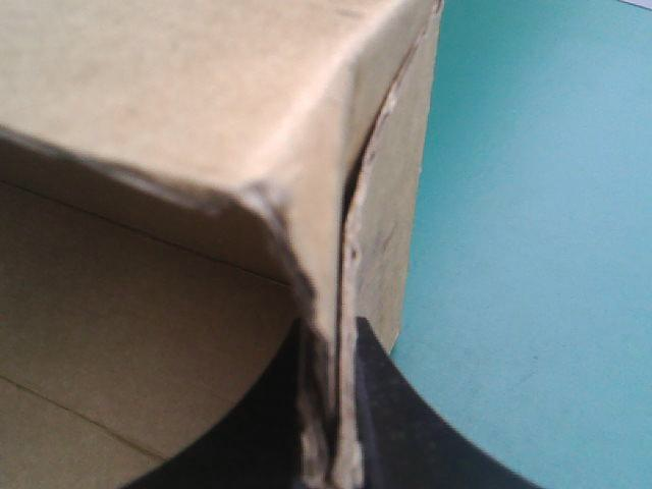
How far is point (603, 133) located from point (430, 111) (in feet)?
0.373

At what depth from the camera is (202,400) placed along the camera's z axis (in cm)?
22.2

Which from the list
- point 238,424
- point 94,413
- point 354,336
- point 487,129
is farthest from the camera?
point 487,129

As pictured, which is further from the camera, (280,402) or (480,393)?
(480,393)

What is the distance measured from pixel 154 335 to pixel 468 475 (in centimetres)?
19.5

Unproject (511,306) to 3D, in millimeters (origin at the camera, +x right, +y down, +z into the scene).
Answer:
(103, 47, 278)

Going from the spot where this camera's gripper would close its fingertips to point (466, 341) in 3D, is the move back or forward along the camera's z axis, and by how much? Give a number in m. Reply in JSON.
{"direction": "forward", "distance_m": 0.146}

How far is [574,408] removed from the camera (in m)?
0.247

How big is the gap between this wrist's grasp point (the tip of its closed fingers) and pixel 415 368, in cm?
15.5

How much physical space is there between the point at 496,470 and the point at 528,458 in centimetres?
20.3

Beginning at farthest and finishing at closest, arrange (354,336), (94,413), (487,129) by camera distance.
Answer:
(487,129) → (94,413) → (354,336)

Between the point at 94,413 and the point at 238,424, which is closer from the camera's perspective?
the point at 238,424

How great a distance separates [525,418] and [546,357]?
3.4cm

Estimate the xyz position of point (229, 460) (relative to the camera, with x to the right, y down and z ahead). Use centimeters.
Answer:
(-1.2, 3.0, 6.4)

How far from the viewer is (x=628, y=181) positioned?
316mm

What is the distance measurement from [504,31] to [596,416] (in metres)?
0.290

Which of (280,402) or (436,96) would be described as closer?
(280,402)

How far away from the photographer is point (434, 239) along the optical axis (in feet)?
0.995

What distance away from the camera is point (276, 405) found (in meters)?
0.080

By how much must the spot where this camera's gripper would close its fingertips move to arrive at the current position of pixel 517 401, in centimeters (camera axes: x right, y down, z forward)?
(9.3, 5.7, 12.8)

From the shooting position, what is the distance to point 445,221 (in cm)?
31.0

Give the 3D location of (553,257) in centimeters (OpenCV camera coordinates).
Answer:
(13.2, 2.1, 29.2)

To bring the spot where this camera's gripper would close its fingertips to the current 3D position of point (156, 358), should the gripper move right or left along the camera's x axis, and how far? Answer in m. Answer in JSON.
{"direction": "left", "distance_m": 0.077}

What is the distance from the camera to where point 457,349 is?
10.50 inches

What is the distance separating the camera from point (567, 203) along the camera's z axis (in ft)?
1.019

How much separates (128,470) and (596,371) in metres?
0.227

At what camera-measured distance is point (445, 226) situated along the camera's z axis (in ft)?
1.009
